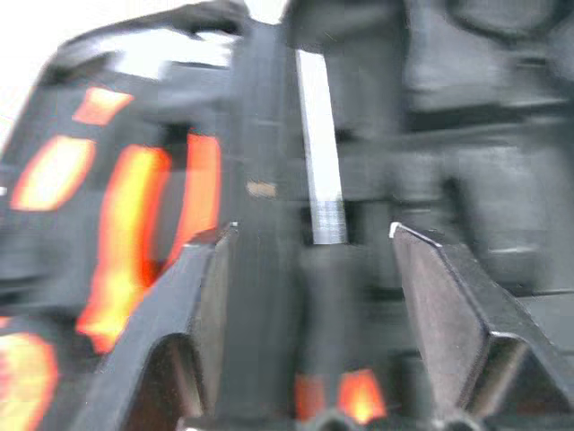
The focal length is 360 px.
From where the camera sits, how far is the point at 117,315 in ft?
0.434

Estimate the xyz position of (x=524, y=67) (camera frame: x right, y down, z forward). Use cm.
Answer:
(9.5, -6.0, 14.2)

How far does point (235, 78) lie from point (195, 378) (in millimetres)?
138

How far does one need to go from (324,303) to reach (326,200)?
0.039 meters

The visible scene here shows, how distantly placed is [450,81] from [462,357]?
11.3 cm

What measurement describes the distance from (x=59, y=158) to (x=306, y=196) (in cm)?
13.0

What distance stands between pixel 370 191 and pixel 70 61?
0.657ft

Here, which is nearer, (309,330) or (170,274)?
(170,274)

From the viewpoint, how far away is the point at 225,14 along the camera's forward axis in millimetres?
186

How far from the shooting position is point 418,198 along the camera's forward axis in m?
0.123

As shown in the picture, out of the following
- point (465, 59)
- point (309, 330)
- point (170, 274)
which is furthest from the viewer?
point (465, 59)

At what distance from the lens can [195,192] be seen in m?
0.151

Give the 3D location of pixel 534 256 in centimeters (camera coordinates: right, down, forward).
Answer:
(7.7, 1.3, 11.0)

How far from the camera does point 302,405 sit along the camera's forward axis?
4.04 inches

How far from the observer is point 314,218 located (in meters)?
0.131

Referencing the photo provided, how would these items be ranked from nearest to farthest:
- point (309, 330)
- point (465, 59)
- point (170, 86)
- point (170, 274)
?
point (170, 274), point (309, 330), point (465, 59), point (170, 86)

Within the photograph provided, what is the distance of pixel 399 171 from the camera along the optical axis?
0.132m

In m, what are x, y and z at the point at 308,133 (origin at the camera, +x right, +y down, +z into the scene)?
(0.009, -0.035, 0.150)

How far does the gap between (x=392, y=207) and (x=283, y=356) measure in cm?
6.2

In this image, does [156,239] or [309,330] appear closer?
[309,330]

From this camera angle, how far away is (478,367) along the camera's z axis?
6.5cm

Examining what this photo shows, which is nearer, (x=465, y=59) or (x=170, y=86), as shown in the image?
(x=465, y=59)

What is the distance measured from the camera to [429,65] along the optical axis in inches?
5.81
